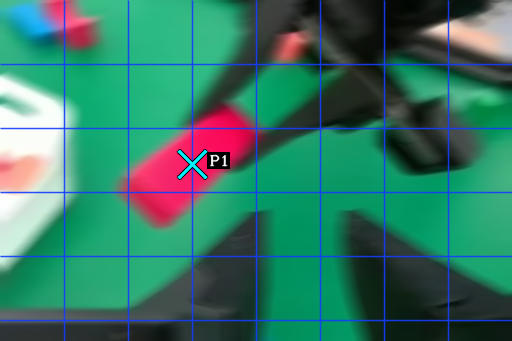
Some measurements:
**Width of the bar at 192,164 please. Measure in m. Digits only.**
0.023

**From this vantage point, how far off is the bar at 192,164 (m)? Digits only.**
0.160

